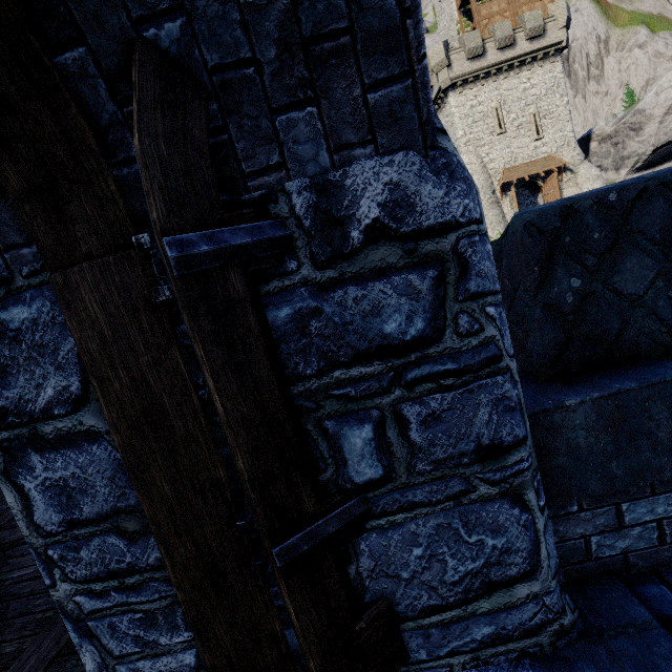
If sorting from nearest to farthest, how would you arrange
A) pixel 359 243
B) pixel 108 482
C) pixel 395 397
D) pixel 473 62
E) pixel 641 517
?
pixel 359 243 → pixel 395 397 → pixel 108 482 → pixel 641 517 → pixel 473 62

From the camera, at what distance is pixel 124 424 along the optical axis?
1421mm

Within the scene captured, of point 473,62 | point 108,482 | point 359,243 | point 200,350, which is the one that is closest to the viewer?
point 200,350

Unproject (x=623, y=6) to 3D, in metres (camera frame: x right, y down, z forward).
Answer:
(40.17, -46.05, 47.00)

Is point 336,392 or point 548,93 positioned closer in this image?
point 336,392

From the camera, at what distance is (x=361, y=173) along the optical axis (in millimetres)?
1249

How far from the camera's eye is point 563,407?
1688 millimetres

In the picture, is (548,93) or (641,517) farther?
(548,93)

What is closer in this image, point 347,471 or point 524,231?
point 347,471

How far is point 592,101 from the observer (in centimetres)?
4753

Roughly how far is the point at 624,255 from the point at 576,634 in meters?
1.90

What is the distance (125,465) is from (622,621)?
94.8 inches

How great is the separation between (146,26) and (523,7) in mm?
42058

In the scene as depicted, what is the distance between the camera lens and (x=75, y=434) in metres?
1.45

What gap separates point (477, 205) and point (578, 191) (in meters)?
38.0

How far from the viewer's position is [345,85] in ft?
3.86

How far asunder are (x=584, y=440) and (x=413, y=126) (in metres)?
1.69

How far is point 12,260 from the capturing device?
4.40 ft

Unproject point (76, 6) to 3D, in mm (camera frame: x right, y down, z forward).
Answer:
(-800, -1013, 1034)

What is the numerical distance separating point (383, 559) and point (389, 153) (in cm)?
168

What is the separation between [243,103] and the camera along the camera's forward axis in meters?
1.19

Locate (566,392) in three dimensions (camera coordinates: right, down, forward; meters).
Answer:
(1.23, 0.30, 1.79)

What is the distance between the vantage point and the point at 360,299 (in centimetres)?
132
